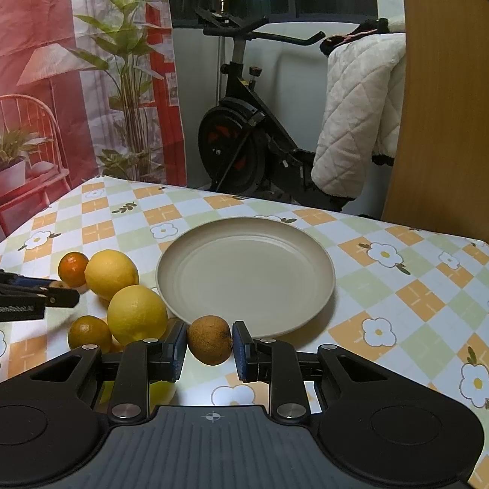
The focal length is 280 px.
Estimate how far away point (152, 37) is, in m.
0.792
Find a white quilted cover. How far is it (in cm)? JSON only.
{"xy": [365, 77], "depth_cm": 50.0}
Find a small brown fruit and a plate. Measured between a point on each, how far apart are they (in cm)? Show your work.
Small brown fruit: at (208, 335), depth: about 13.4 cm
Plate: at (260, 272), depth: about 32.4 cm
Difference across the image: about 6.4 cm
Depth difference = 32.4 - 13.4 = 19.0 cm
Total distance = sqrt(difference across the image^2 + depth difference^2) = sqrt(6.4^2 + 19.0^2) = 20.0 cm
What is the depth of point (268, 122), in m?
1.042
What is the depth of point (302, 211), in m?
0.439
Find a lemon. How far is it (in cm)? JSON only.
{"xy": [110, 270], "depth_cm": 28.2}
